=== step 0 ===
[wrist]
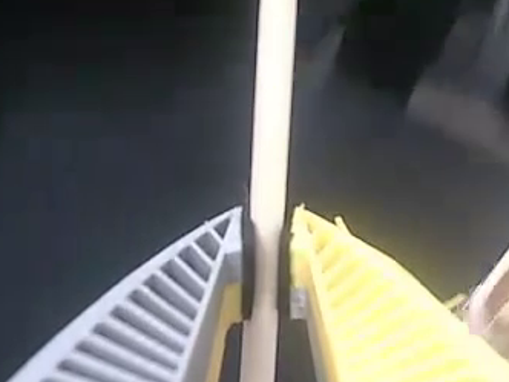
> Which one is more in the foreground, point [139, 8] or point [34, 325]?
point [34, 325]
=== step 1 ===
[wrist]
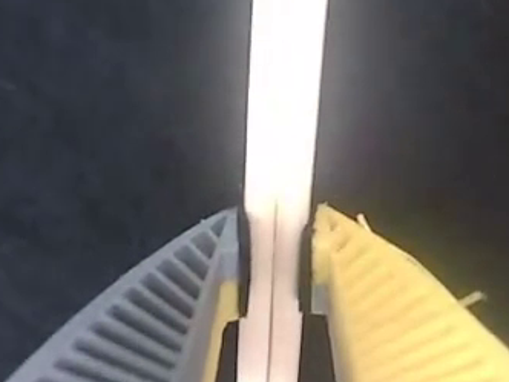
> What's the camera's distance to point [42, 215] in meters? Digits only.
0.146
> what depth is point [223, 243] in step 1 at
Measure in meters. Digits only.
0.119
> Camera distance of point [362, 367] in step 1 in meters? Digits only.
0.094
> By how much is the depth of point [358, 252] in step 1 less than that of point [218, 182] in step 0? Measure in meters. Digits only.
0.260
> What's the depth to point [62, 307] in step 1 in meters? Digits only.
0.153
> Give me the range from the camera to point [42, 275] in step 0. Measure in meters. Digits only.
0.334
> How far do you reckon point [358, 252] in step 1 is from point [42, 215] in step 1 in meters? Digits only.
0.065
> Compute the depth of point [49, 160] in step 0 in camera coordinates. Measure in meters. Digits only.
0.369
